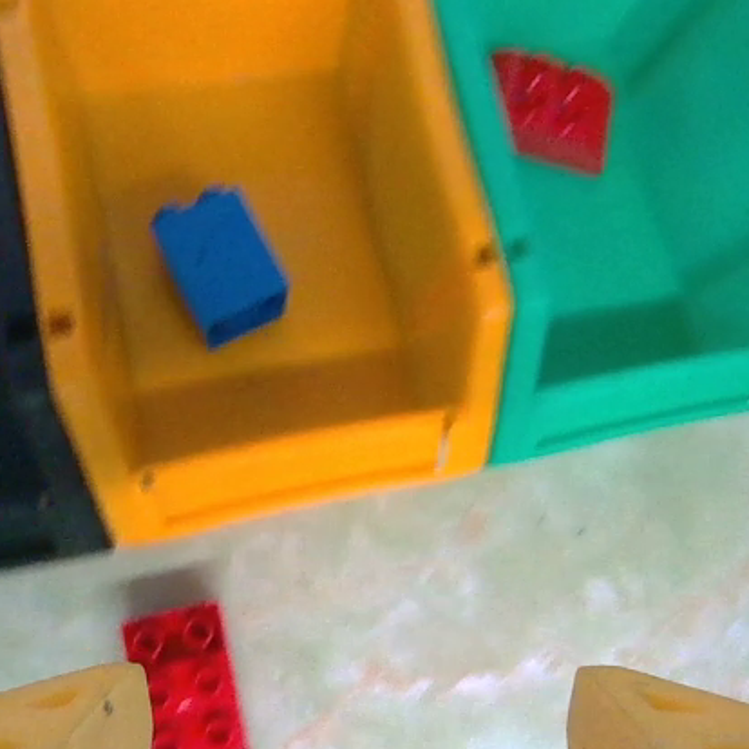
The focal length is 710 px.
### If the small red brick at x=554, y=107 drifted to the right in the image and the flat red plastic brick at x=190, y=711 didn't move, would the two get closer horizontally? Format: JSON
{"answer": "no"}

### Which direction word would mislead someone about where the blue brick at x=219, y=266 is relative to the small red brick at x=554, y=107, left or right? Format: JSON
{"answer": "right"}

### Sweeping right in the camera image, does the gripper travel toward or away from the flat red plastic brick at x=190, y=711? Format: JSON
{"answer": "away from"}

